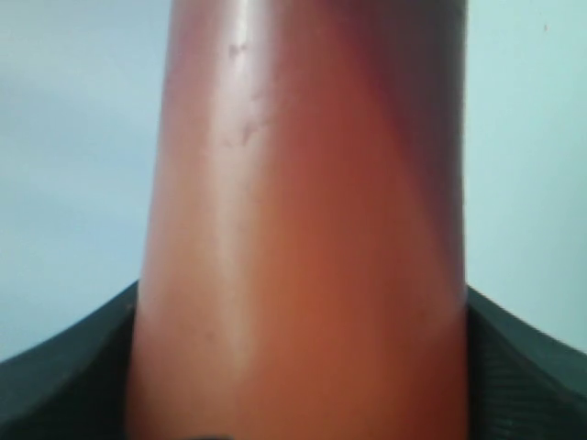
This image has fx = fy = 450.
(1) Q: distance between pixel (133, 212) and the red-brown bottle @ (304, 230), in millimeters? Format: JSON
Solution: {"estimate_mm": 468}
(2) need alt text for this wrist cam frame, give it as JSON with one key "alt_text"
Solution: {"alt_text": "Blurry close-up of a glossy reddish-orange object against a pale background, with dark shapes at the lower left and right edges"}
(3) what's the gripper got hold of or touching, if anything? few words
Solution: Looks like a glossy reddish-orange object
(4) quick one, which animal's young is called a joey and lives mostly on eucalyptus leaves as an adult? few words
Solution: The koala
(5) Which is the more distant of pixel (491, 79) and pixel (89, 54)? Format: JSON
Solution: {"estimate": "pixel (89, 54)"}
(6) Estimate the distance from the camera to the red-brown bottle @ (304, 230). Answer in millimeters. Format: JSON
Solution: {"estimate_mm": 75}
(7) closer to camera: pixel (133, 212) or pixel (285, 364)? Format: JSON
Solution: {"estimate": "pixel (285, 364)"}
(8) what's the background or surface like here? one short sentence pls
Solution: It's a plain, pale blue-grey background, too blurry to say more.
